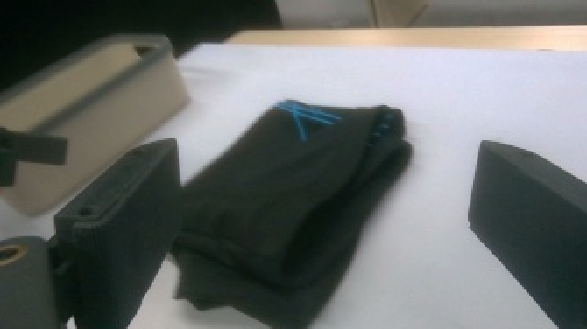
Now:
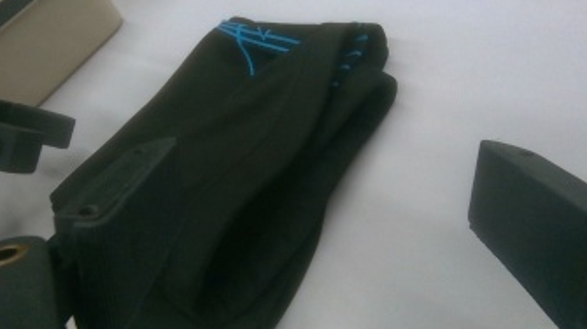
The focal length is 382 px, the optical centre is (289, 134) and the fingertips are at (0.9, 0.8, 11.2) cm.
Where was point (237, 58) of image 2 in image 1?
[292, 127]
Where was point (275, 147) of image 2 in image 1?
[329, 180]
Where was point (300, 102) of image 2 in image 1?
[345, 154]
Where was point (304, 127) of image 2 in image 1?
[349, 169]
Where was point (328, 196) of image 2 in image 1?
[363, 220]
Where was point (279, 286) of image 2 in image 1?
[330, 274]
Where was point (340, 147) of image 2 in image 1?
[372, 188]
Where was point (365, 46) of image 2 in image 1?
[390, 122]
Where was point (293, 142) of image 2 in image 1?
[341, 178]
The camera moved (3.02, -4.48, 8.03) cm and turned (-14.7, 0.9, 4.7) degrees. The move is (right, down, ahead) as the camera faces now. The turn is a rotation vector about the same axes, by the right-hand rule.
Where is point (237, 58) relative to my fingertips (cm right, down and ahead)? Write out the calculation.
Match in image 1: (292, 127)
Lens distortion: small
With the camera's turn undone = (292, 127) rotated by (14.7, -0.9, -4.7) degrees = (281, 26)
Parallax in x = 281 - 237 = 44 px
Pixels from centre = 281 - 289 = -8 px
Depth = (focal length · move right - pixels from centre · move ahead) / parallax = (382 · 3.02 - (-8) · 8.03) / 44 = (1153.64 - (-64.24)) / 44 = 1217.88 / 44 = 27.7 cm
Right of the camera = (x - centre x) · depth / focal length = (237 - 289) · 27.7 / 382 = -3.8 cm
Down from the camera = (y - centre y) · depth / focal length = (58 - 134) · 27.7 / 382 = -5.5 cm
Offset = (right, down, depth) - fingertips = (-3.8, -5.5, 27.7) - (0.9, 0.8, 11.2) = (-4.7, -6.3, 16.5) cm
If I closed now, would that point be between the fingertips? no
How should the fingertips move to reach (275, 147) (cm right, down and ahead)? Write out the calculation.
Match in image 1: (329, 180)
Lens distortion: small
With the camera's turn undone = (329, 180) rotated by (14.7, -0.9, -4.7) degrees = (323, 78)
Parallax in y = 78 - 147 = -69 px
Pixels from centre = 78 - 134 = -56 px
Depth = (focal length · move down - pixels from centre · move ahead) / parallax = (382 · (-4.48) - (-56) · 8.03) / (-69) = (-1711.36 - (-449.68)) / (-69) = -1261.68 / (-69) = 18.3 cm
Right of the camera = (x - centre x) · depth / focal length = (275 - 289) · 18.3 / 382 = -0.7 cm
Down from the camera = (y - centre y) · depth / focal length = (147 - 134) · 18.3 / 382 = 0.6 cm
Offset = (right, down, depth) - fingertips = (-0.7, 0.6, 18.3) - (0.9, 0.8, 11.2) = (-1.6, -0.2, 7.1) cm
If I closed now, would that point be between the fingertips? no
